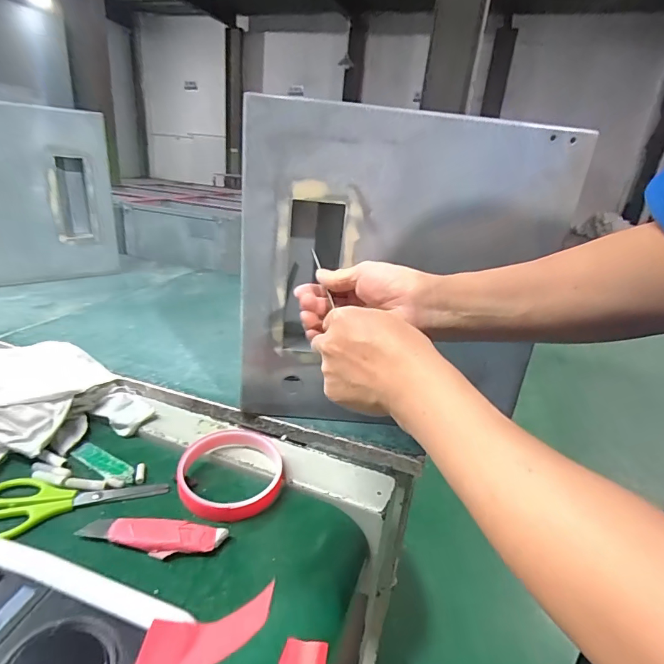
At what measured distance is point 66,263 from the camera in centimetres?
85.7

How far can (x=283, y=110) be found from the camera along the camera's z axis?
0.369 m

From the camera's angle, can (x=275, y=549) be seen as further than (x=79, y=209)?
No

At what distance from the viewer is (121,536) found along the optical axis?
300 mm

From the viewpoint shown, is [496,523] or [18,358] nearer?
[496,523]

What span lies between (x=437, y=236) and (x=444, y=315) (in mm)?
128

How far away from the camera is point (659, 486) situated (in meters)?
1.473

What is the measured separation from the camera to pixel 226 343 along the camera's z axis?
652 millimetres

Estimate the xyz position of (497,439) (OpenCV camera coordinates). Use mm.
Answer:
(80, 52, 207)

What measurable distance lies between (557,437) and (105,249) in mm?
1587

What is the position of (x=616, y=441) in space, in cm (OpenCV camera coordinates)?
(102.5, 39.5, 154.2)

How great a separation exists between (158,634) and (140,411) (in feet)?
1.108

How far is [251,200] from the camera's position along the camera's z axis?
15.33 inches

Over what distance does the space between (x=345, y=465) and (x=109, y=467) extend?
20.6 cm

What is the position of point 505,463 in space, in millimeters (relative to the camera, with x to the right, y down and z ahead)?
(80, 60, 197)

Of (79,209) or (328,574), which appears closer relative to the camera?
(328,574)

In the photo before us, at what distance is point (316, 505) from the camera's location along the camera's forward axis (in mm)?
347

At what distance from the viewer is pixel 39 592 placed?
0.394 feet

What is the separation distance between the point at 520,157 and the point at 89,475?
18.22 inches

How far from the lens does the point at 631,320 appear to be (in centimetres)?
30.1

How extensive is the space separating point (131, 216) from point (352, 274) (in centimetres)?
185.0

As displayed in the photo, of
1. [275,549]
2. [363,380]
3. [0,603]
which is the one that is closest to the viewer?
[0,603]

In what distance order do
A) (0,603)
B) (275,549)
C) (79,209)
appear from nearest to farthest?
1. (0,603)
2. (275,549)
3. (79,209)
